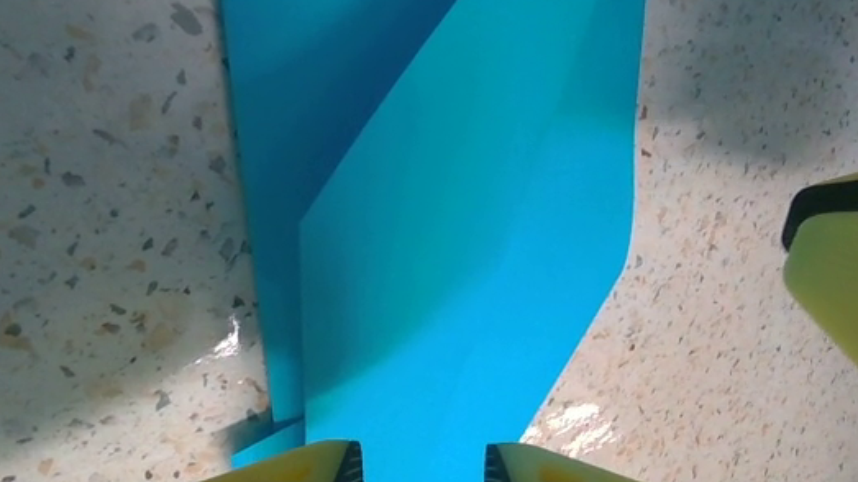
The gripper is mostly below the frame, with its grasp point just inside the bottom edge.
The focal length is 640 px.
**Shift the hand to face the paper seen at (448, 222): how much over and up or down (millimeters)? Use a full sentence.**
You point straight at the paper seen at (448, 222) after moving 5 millimetres right and 18 millimetres up.

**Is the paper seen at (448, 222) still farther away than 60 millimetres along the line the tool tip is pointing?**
No

